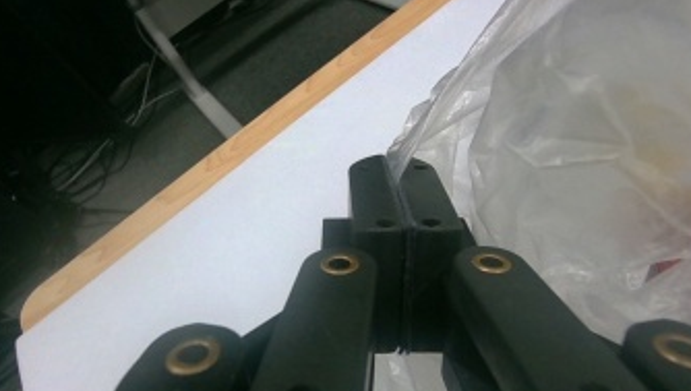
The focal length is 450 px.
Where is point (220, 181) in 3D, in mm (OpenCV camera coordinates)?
(-102, -12, 369)

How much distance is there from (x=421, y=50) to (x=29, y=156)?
166.6cm

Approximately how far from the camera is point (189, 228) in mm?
346

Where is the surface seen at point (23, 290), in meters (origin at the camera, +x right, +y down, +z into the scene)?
(-0.909, 0.270, 1.279)

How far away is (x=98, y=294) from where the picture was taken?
333 mm

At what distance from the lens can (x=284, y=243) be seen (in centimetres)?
31.0

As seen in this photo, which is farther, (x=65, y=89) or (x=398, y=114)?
(x=65, y=89)

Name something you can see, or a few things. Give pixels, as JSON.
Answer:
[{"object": "bag", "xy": [623, 135]}]

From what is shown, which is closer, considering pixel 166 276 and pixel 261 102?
pixel 166 276

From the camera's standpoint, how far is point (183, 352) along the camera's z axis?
62 mm

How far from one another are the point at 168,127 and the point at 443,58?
4.781ft

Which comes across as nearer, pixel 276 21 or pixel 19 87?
pixel 19 87

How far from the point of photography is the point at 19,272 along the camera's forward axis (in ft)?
4.16

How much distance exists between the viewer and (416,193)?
104 millimetres

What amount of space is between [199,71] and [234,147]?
152.8cm

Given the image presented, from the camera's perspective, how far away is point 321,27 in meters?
1.75

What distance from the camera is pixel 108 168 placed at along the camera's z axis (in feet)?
5.22

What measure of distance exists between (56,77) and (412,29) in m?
1.29
